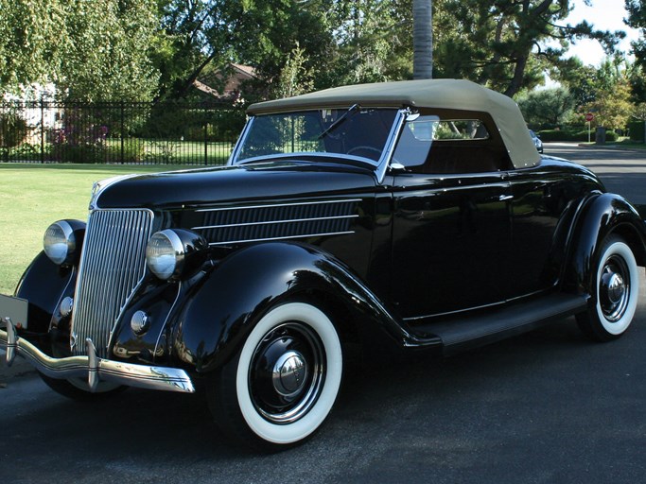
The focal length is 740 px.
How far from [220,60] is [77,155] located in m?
20.5

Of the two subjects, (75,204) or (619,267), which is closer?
(619,267)

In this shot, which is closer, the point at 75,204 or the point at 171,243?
the point at 171,243

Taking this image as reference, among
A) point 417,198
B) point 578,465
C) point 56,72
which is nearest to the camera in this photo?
point 578,465

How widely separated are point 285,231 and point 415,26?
9409 millimetres

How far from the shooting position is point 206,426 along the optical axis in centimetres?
381

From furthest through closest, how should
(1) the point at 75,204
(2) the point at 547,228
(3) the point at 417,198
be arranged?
1. (1) the point at 75,204
2. (2) the point at 547,228
3. (3) the point at 417,198

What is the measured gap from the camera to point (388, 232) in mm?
4137

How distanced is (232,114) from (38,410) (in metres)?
21.3

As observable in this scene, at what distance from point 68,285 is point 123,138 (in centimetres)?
2167

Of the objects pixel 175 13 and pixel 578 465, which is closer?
pixel 578 465

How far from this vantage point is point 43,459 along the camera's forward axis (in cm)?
339

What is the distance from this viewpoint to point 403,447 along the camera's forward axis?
350cm

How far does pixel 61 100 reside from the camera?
91.1 feet

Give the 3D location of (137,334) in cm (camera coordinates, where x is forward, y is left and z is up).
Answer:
(333, 84, -42)

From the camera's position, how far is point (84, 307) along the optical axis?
11.9 feet

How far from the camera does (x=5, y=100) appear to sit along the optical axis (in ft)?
82.6

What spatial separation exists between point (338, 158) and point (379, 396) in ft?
4.62

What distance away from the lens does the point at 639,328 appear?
5.75 meters

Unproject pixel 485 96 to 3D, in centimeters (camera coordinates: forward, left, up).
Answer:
(500, -110, 98)

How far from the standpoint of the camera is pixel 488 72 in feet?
106

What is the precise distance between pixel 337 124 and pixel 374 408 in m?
1.72

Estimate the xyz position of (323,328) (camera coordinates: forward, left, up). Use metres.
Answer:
(3.59, 0.00, -0.42)
